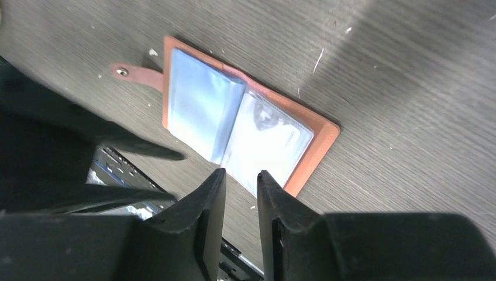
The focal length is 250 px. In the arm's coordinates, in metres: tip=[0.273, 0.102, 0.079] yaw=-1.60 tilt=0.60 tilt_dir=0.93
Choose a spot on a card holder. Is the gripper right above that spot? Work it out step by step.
Card holder: at (205, 91)
Spot straight below the gripper: (277, 133)
Gap right in the picture: about -0.067 m
Gap up in the picture: about 0.021 m
Picture right, in the arm's axes = (cos(yaw), sin(yaw)) = (cos(-1.60), sin(-1.60)) = (-0.029, -1.000)
Picture up, in the arm's axes = (-sin(yaw), cos(yaw)) = (1.000, -0.029)
Move = gap right * picture right + gap up * picture up = -0.067 * (-0.029, -1.000) + 0.021 * (1.000, -0.029) = (0.023, 0.066) m
Goal = tip + move = (0.273, 0.102) + (0.023, 0.066) = (0.296, 0.168) m
Distance to move = sqrt(0.023^2 + 0.066^2) = 0.070 m
Lined up (within 0.02 m)? 0.070 >= 0.02, so no
